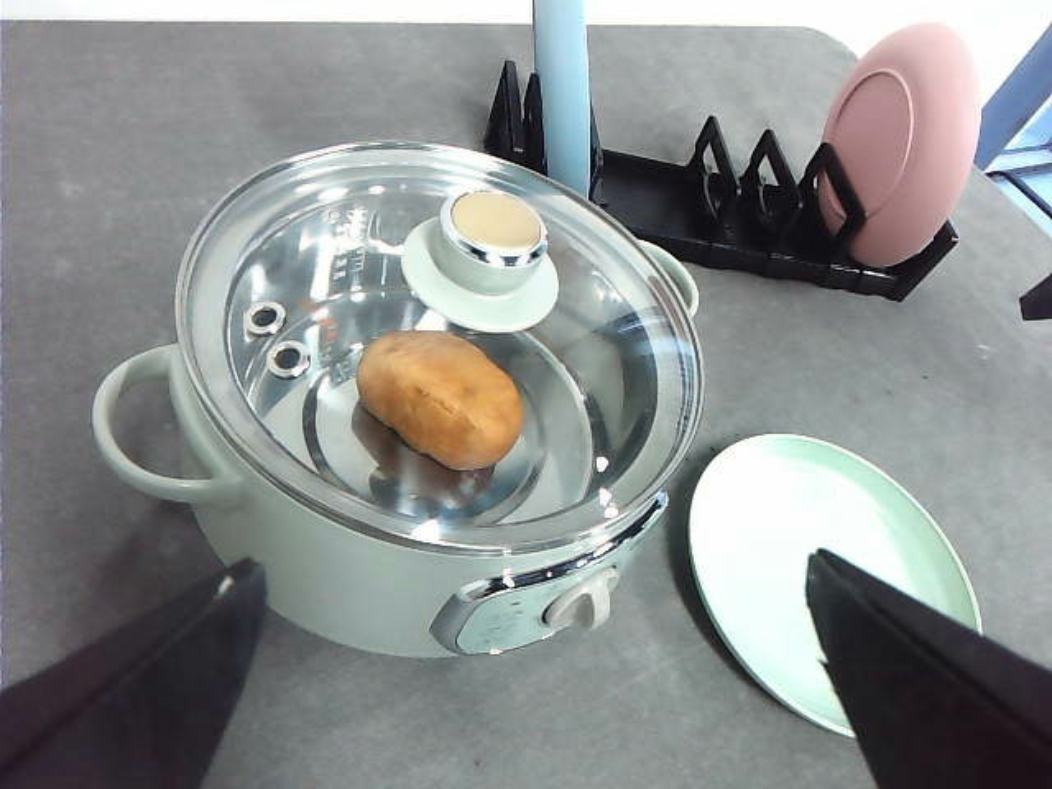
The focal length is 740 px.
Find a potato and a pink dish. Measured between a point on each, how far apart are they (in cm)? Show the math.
Potato: at (429, 385), depth ≈ 37.1 cm
Pink dish: at (904, 115), depth ≈ 58.9 cm
Difference across the image ≈ 40.0 cm
Depth difference = 58.9 − 37.1 = 21.8 cm
Distance = √(difference across the image² + depth difference²) = √(40.0² + 21.8²) = 45.6 cm
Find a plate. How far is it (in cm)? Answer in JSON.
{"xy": [779, 497], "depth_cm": 52.7}
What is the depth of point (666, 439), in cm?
35.8
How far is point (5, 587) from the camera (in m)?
0.35
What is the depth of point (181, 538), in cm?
39.2
